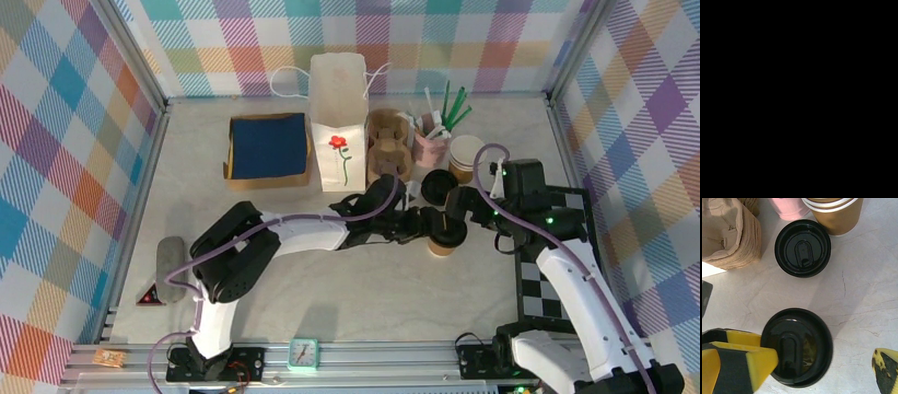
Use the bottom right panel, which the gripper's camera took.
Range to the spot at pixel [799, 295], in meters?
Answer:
0.290
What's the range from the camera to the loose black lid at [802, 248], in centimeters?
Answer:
27.0
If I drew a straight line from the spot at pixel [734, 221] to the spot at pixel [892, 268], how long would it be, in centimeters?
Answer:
28.0
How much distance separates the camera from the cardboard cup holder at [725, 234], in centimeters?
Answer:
30.0
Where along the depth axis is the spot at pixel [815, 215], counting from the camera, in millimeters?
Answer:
226
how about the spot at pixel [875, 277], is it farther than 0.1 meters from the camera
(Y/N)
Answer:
Y.
